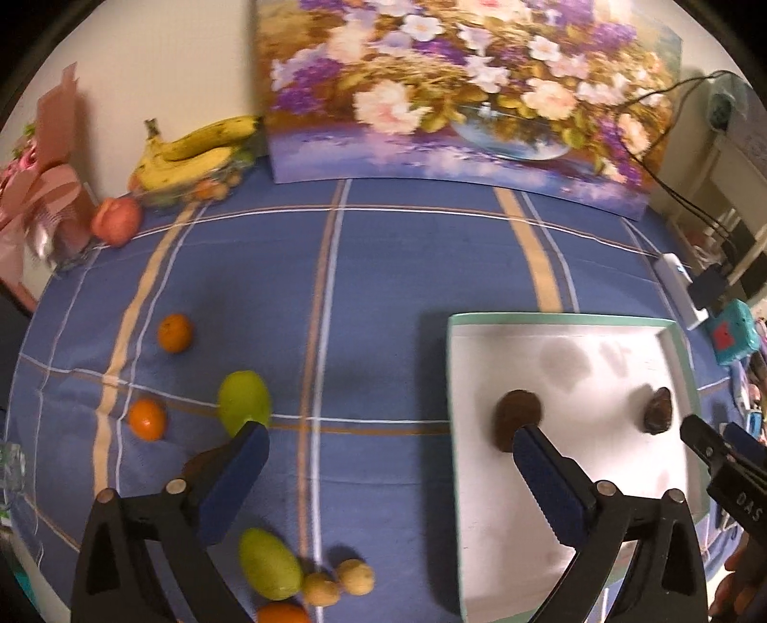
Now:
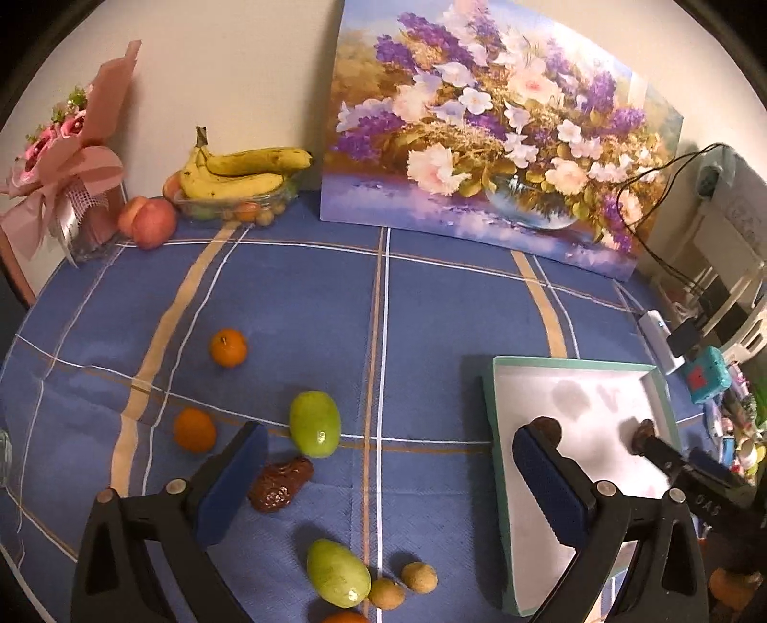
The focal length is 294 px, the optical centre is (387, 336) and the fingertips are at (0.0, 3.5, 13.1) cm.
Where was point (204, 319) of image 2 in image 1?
[160, 308]
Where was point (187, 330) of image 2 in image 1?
[144, 321]
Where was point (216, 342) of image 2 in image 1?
[160, 330]
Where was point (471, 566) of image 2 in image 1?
[422, 566]
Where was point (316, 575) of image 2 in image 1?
[245, 566]
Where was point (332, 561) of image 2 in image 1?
[259, 553]
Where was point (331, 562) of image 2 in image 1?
[259, 554]
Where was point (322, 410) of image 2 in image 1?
[249, 389]
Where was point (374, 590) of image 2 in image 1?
[308, 584]
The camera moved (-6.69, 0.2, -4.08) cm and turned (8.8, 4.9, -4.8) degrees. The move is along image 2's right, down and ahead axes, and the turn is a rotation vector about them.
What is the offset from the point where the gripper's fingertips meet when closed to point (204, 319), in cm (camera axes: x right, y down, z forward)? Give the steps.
Match in image 1: (160, 308)
Lens distortion: too large to triangulate
Estimated depth ≈ 26.5 cm
Right of the camera ≈ -19.2 cm
Down from the camera ≈ -1.8 cm
Offset = (right, down, depth) - fingertips = (-19.2, -1.8, 26.5) - (0.0, 3.5, 13.1) = (-19.2, -5.3, 13.4) cm
Is that point where the fingertips would close? no
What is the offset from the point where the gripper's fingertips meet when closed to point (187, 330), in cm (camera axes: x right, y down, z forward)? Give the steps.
Match in image 1: (144, 321)
Lens distortion: too large to triangulate
Estimated depth ≈ 25.3 cm
Right of the camera ≈ -20.7 cm
Down from the camera ≈ -0.7 cm
Offset = (right, down, depth) - fingertips = (-20.7, -0.7, 25.3) - (0.0, 3.5, 13.1) = (-20.7, -4.2, 12.2) cm
Is that point where the fingertips would close? no
